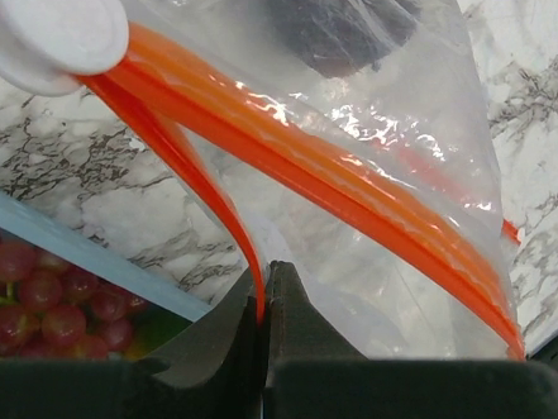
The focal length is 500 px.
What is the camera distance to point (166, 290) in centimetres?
26.4

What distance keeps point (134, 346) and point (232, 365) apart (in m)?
0.20

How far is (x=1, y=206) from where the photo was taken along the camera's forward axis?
224 millimetres

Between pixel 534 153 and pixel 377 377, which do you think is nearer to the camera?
pixel 377 377

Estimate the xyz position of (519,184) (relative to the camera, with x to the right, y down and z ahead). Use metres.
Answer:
(0.240, -0.025, 0.486)

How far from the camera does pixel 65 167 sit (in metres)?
0.25

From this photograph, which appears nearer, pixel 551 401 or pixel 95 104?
pixel 551 401

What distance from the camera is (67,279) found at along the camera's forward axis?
0.764 feet

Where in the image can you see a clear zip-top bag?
[415,89]

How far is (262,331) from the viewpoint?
97mm

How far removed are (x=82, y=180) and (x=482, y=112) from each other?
322 millimetres

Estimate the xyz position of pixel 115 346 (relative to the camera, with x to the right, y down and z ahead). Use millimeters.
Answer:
(-81, 68, 248)

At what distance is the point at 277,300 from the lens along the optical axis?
4.27 inches

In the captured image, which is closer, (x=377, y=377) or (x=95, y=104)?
(x=377, y=377)

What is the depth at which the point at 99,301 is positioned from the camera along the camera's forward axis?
9.64 inches

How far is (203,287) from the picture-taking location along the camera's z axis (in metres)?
0.32

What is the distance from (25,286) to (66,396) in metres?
0.21

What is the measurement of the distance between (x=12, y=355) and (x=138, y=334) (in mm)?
60
